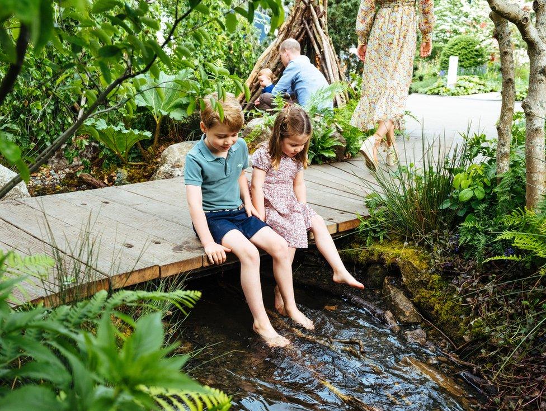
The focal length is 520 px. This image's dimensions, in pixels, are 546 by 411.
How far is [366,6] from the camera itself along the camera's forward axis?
582 cm

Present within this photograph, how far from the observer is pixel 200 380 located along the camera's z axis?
2578mm

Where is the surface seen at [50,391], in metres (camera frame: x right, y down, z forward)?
(-0.37, 0.31, 0.87)

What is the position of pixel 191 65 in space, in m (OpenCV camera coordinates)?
(-0.28, -0.48, 1.78)

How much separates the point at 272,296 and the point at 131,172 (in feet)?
9.37

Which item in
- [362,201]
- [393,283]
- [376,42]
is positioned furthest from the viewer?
[376,42]

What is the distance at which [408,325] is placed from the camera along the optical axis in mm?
3441

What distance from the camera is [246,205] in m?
3.51

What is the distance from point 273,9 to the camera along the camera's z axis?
4.24ft

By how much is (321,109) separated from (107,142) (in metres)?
2.48

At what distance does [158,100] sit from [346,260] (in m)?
3.27

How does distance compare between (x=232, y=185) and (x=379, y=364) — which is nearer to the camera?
(x=379, y=364)

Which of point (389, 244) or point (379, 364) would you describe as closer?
point (379, 364)

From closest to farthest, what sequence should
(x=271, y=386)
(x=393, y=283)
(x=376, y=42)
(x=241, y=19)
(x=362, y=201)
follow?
(x=271, y=386) → (x=393, y=283) → (x=362, y=201) → (x=376, y=42) → (x=241, y=19)

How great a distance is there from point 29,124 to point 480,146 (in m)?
4.21

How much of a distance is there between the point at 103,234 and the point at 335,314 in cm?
164

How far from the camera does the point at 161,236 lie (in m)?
3.52

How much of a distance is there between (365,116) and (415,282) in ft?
9.73

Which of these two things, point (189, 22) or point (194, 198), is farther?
point (189, 22)

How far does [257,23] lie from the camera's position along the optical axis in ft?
37.0

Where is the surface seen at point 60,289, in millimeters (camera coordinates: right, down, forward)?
(-977, 389, 2406)

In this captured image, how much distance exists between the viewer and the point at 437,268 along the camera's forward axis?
356cm

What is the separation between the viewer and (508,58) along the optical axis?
10.9ft
